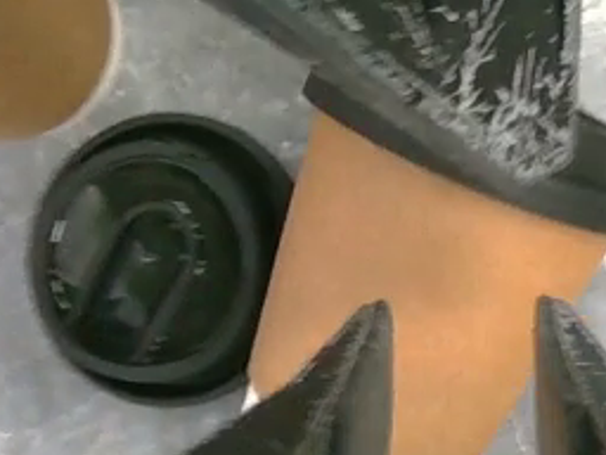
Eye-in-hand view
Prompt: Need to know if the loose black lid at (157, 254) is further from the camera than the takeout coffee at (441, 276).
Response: Yes

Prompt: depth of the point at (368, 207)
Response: 0.196 meters

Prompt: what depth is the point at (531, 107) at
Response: 0.115 meters

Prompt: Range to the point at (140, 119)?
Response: 0.298 meters

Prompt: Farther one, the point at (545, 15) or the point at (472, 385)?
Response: The point at (472, 385)

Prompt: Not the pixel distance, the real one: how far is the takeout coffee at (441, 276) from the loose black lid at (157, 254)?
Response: 0.114 meters

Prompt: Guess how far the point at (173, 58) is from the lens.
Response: 0.302 meters

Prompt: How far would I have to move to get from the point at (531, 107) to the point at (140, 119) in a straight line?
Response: 0.199 meters

